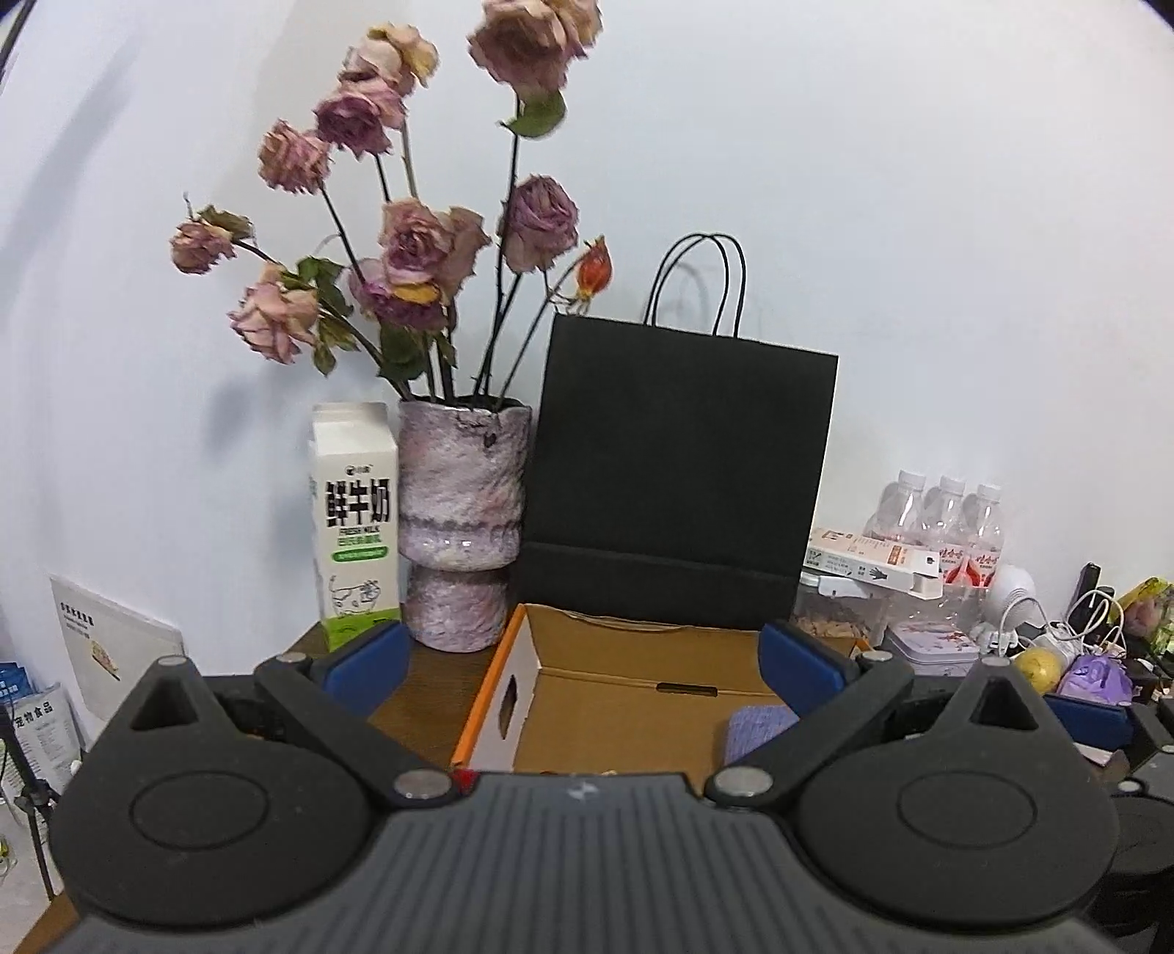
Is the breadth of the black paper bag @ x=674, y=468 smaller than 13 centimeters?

no

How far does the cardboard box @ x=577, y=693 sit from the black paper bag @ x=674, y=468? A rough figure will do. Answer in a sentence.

My estimate is 21 centimeters.

